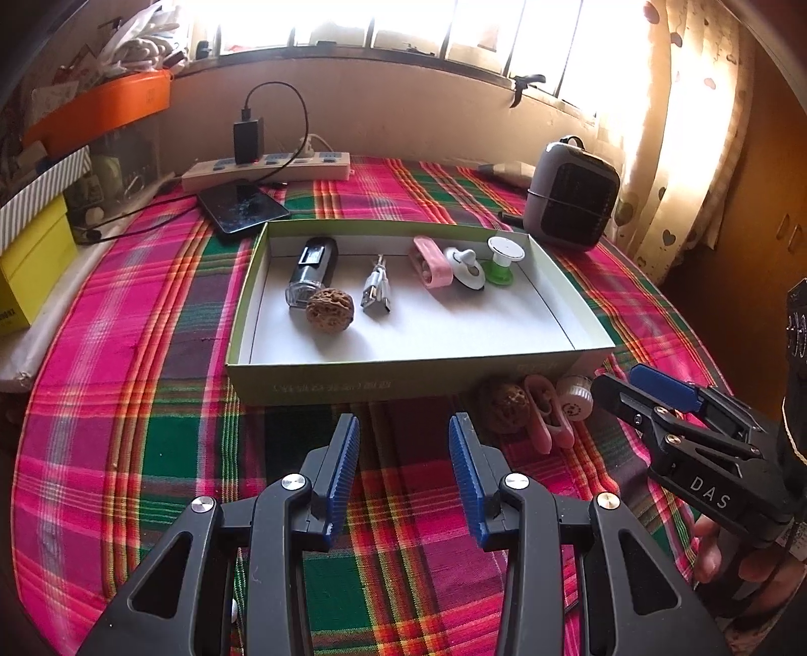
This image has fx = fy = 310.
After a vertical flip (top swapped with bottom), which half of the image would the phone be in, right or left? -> left
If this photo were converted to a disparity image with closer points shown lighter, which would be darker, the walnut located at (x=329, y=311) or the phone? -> the phone
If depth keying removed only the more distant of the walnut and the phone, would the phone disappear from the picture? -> yes
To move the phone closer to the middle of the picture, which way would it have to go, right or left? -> right
